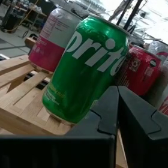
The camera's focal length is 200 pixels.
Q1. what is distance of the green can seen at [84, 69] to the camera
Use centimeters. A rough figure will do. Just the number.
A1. 21

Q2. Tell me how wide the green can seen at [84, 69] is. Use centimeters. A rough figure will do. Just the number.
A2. 6

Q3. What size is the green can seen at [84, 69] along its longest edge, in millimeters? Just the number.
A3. 118

